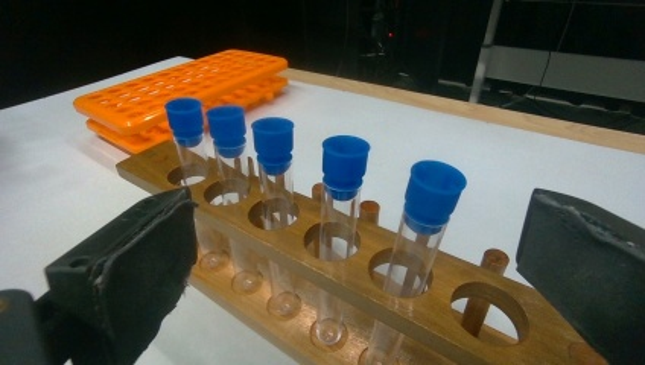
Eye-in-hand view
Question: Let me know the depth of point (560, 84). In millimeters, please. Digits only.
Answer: 1424

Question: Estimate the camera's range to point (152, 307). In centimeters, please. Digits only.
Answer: 6.7

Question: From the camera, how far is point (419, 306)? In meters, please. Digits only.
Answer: 0.107

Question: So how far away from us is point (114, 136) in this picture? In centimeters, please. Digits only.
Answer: 35.2

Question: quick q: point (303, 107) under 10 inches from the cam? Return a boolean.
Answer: False

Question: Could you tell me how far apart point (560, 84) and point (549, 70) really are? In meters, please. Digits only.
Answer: 0.076

